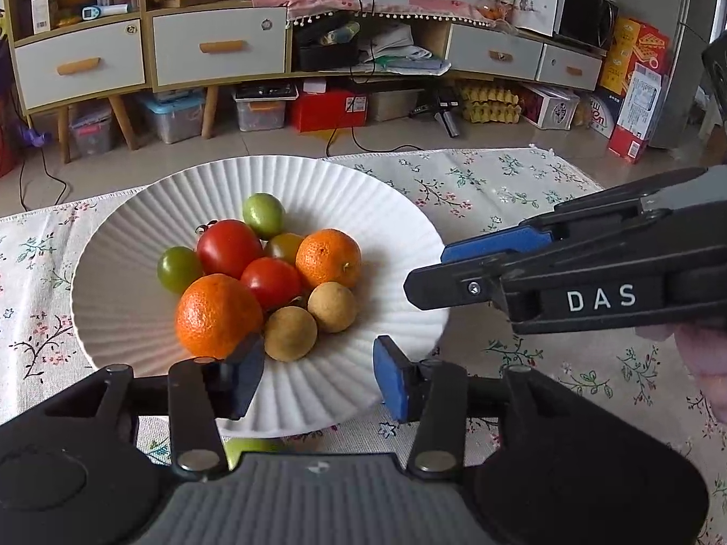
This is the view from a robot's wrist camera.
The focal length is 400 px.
Question: Would it be wrong to deny that the small brown round fruit at 331,305 is to the left of the green tomato at 179,268, from the camera's perspective?
Answer: no

Question: Does hugging the right side of the frame give less or more clearance from the green tomato at 179,268 than hugging the left side?
Answer: more

Question: The white ribbed plate at 122,309 would fall on which page of a book spread, left or right, if the image is printed mirrored?
Answer: right

